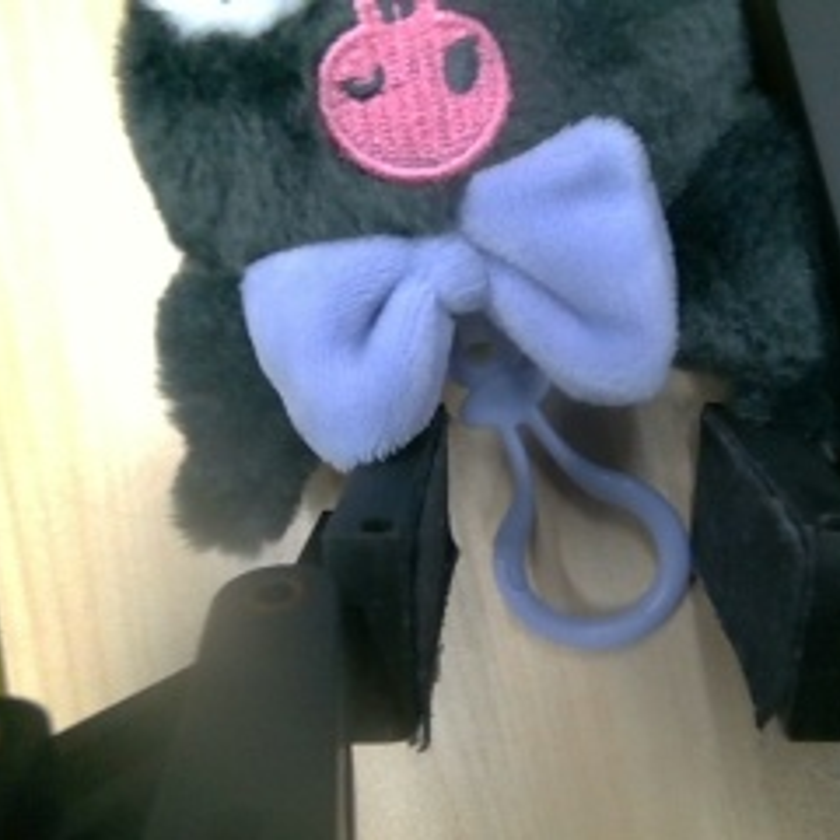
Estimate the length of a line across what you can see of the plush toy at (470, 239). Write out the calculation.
Physical span: about 9.4 cm
Opposite edges: (178, 278), (813, 194)
Span in the image = sqrt((813 - 178)^2 + (278 - 194)^2) = 641 px
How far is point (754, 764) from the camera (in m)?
0.109
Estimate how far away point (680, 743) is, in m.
0.111
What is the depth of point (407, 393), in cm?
9.3
